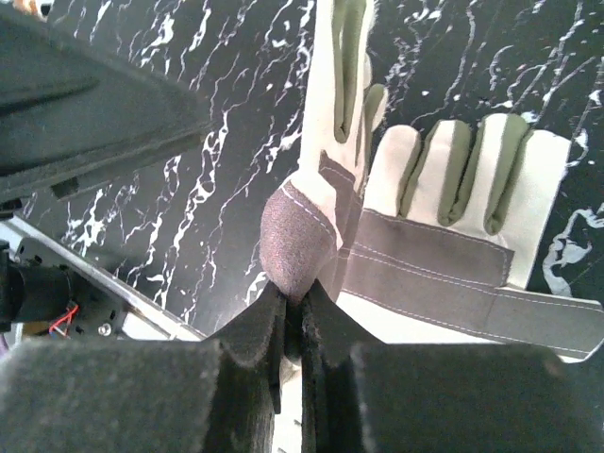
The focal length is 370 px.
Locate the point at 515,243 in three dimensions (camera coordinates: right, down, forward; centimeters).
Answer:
(16.2, 1.0, 27.9)

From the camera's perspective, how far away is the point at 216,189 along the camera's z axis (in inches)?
15.24

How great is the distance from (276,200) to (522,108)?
0.269 meters

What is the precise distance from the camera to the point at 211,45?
0.416m

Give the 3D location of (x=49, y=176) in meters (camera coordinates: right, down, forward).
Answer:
(-0.074, -0.016, 0.107)

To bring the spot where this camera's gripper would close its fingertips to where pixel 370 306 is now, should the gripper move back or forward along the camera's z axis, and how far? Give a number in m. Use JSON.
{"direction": "forward", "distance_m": 0.165}

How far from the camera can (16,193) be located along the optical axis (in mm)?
103

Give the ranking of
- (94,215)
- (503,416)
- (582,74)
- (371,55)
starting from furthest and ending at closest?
1. (94,215)
2. (371,55)
3. (582,74)
4. (503,416)

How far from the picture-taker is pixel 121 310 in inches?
15.78

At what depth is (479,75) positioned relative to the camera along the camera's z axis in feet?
1.006

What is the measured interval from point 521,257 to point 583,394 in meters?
0.100

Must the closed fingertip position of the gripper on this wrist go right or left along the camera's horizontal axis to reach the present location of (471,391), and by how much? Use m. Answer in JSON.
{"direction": "right", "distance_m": 0.017}

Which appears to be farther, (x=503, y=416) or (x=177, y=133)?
(x=177, y=133)

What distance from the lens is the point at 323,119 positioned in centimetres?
15.1

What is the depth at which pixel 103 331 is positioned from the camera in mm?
406

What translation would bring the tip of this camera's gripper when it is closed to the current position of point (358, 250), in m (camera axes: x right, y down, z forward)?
(0.051, -0.002, 0.175)

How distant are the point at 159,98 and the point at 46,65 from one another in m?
0.032

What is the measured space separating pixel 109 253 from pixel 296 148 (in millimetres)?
254

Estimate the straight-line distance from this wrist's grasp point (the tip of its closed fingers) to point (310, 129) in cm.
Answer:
6.2

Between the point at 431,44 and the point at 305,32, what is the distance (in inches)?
5.01

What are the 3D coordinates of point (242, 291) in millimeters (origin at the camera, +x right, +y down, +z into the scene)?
(-59, 59, 360)

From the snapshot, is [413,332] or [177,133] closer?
[177,133]

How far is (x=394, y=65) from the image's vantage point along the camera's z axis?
13.18 inches

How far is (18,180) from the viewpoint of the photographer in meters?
0.104

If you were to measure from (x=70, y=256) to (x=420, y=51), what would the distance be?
452mm

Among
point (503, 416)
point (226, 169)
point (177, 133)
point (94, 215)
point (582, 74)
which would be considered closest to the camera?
point (503, 416)

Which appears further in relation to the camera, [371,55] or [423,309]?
[371,55]
